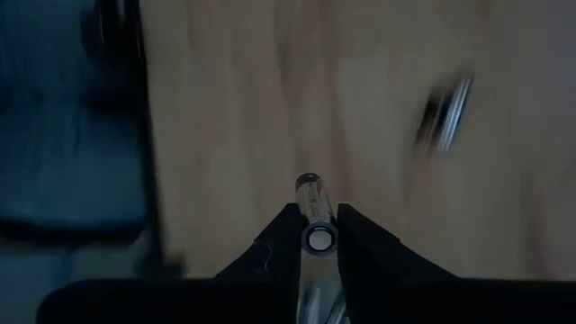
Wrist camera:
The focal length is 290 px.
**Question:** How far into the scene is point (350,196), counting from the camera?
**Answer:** 254 millimeters

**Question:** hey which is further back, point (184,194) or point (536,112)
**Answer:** point (184,194)

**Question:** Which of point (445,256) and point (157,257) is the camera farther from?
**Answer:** point (157,257)

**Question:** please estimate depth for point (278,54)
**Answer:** 275 millimeters

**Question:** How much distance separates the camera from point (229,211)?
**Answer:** 283 millimeters

